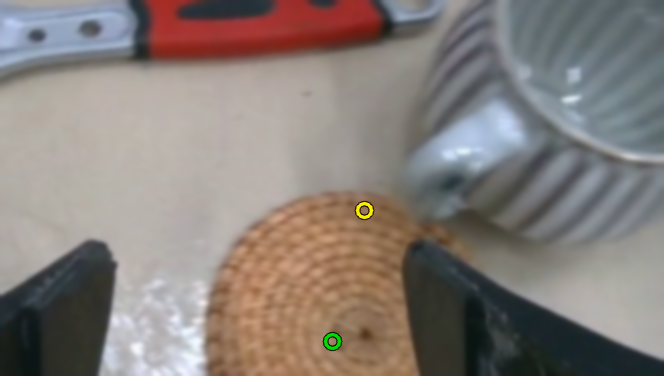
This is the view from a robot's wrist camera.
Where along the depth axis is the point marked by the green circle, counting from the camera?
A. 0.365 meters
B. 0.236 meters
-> B.
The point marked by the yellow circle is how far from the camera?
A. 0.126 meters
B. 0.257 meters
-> B.
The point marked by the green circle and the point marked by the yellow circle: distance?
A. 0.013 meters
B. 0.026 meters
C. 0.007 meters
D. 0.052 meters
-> D.
